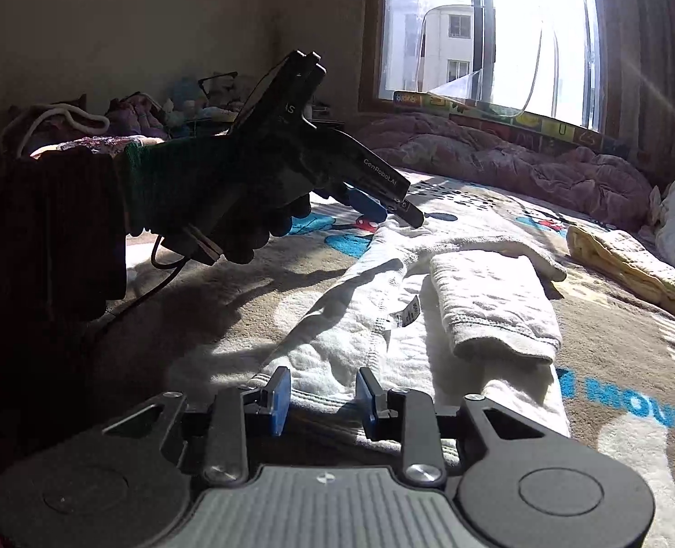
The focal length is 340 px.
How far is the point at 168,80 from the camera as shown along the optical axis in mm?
1437

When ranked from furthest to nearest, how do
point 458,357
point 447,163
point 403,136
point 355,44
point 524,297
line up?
point 355,44 → point 403,136 → point 447,163 → point 524,297 → point 458,357

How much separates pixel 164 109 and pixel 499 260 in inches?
57.49

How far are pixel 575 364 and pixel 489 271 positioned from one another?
0.108m

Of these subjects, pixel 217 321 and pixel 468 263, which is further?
pixel 468 263

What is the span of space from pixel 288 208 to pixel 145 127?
112.5 centimetres

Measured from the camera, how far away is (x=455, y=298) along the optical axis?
0.725 ft

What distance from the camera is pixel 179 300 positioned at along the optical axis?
9.84 inches

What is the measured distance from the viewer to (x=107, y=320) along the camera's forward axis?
0.214 metres

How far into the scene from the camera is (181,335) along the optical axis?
0.211 meters

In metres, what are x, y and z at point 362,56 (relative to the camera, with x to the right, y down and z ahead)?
(0.164, -1.333, 1.775)

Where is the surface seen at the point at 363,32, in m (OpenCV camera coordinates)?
(0.174, -1.496, 1.708)

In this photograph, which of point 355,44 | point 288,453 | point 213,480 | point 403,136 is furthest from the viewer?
point 355,44

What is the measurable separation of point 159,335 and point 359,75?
6.781ft

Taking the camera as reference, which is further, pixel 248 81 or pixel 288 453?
pixel 248 81

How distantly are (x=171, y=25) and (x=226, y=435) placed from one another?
2.084 metres

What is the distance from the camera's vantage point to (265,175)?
0.762 feet

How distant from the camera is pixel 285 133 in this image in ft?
0.732

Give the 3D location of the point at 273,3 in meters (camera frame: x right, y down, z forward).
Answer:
(-0.424, -1.950, 1.830)

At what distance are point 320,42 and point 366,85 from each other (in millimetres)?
473

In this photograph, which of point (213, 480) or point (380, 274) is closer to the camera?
point (213, 480)

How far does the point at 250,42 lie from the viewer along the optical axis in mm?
1801

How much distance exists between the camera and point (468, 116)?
156.3cm
